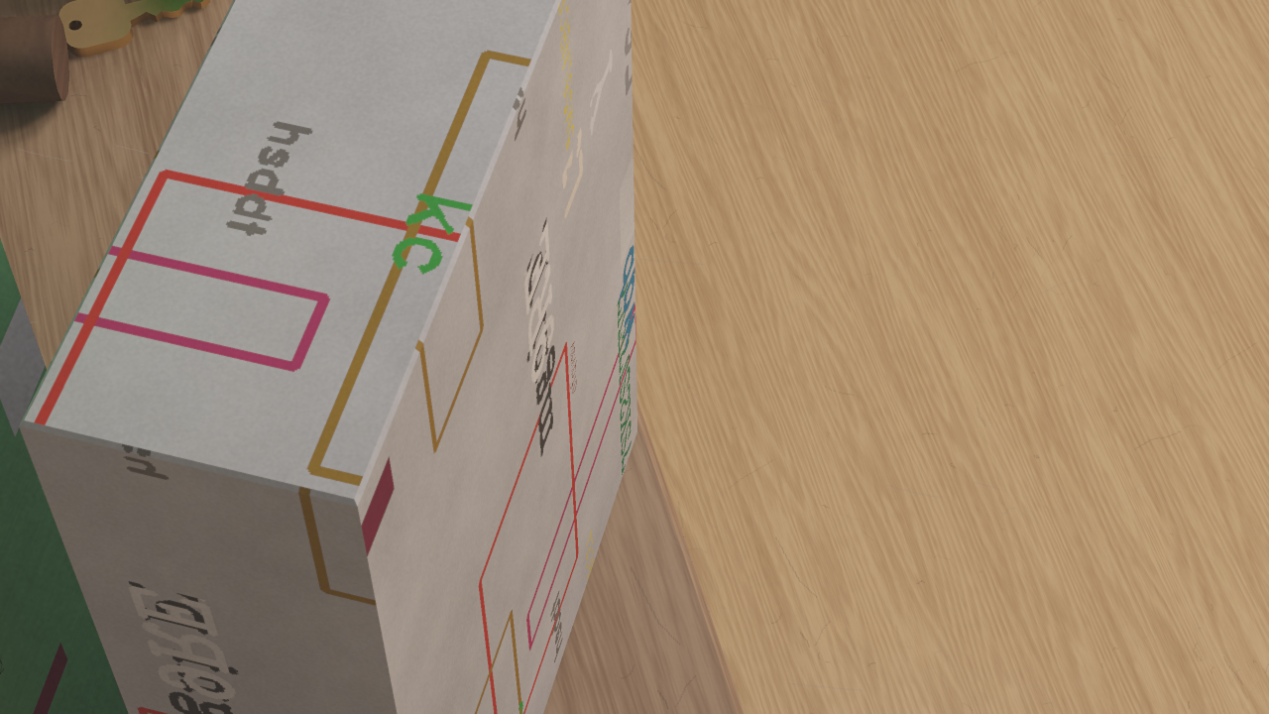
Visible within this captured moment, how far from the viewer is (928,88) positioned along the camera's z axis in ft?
5.01

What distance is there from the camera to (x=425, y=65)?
45.2 centimetres

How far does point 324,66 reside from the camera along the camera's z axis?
1.485 ft

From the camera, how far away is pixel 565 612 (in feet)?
2.01

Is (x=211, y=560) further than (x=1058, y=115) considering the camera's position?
No

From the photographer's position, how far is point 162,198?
0.43 m

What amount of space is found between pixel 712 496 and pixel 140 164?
68.4 cm

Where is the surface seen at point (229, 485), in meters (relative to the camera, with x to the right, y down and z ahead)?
(-0.066, 0.021, 0.406)

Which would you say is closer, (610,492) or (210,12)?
(610,492)

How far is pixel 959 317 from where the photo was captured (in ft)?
4.69

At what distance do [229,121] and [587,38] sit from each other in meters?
0.08

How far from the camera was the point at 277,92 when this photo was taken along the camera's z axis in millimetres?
449

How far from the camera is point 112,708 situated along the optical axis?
574mm

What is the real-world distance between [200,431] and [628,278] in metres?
0.20

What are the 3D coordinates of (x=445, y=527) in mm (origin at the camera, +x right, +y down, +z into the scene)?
(-35, 32, 464)

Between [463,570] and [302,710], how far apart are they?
4.2cm

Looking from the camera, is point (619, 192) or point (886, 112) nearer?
point (619, 192)

